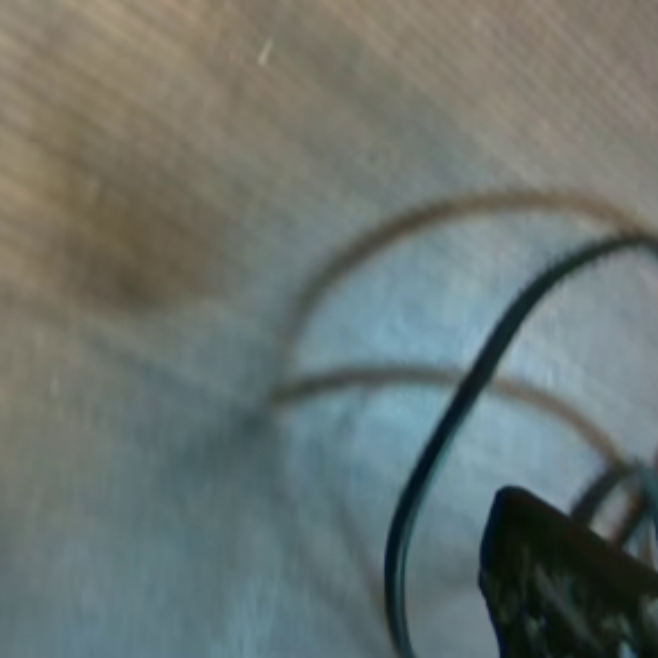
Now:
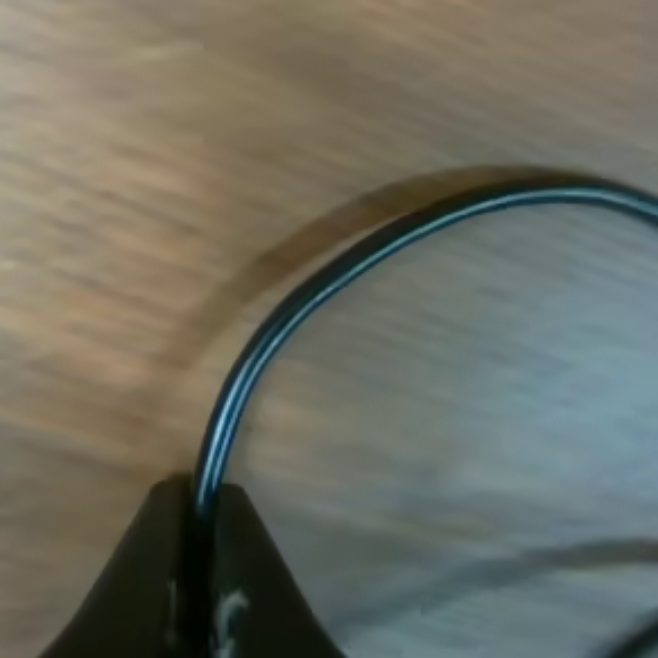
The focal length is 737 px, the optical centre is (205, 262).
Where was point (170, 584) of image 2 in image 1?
on the gripper
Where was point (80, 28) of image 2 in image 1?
[235, 22]
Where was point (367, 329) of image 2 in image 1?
[366, 293]
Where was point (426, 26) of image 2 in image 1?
[465, 85]
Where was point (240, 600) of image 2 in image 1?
on the gripper
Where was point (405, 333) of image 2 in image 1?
[390, 302]
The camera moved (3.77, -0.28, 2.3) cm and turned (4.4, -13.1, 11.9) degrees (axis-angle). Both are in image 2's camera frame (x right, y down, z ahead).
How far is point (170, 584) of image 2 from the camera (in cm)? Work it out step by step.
Match in image 1: it moves with the camera, so can't triangulate
Depth: about 6.8 cm
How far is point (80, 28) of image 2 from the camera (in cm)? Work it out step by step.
Match in image 1: (235, 22)
Lens distortion: small
With the camera's turn undone = (235, 22) rotated by (-4.4, 13.1, -11.9) degrees = (359, 59)
Shift in x = 359 - 80 = 279 px
Pixels from centre = 359 - 205 = 154 px
Depth = (focal length * move right - pixels from centre * move ahead) / shift = (737 * 3.77 - 154 * 2.3) / 279 = (2778.49 - 354.2) / 279 = 2424.29 / 279 = 8.7 cm
